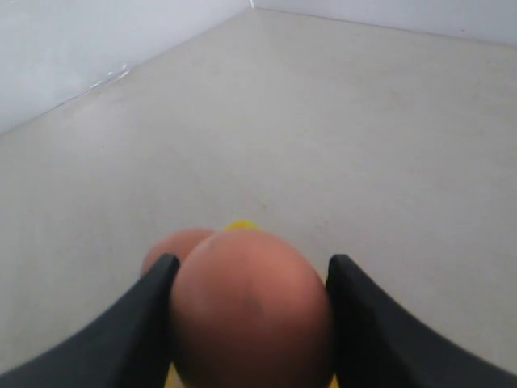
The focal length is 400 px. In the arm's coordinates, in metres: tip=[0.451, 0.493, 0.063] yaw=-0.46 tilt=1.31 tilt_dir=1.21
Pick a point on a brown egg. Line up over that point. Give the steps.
Brown egg: pixel (250, 305)
Going straight down, the gripper lands at: (255, 282)
Gap right in the image: about 0.007 m
Gap up in the image: about -0.025 m
Image right, in the arm's axes = (cos(yaw), sin(yaw)) = (cos(-0.46), sin(-0.46)) = (0.896, -0.444)
Image up, in the arm's axes = (-sin(yaw), cos(yaw)) = (0.444, 0.896)
Move = gap right * image right + gap up * image up = 0.007 * (0.896, -0.444) + (-0.025) * (0.444, 0.896) = (-0.005, -0.026) m
Target = tip + move = (0.451, 0.493) + (-0.005, -0.026) = (0.446, 0.467) m
Distance to move = sqrt((-0.005)^2 + (-0.026)^2) = 0.026 m
Lined up to begin with (within 0.02 m)? 0.026 >= 0.02, so no
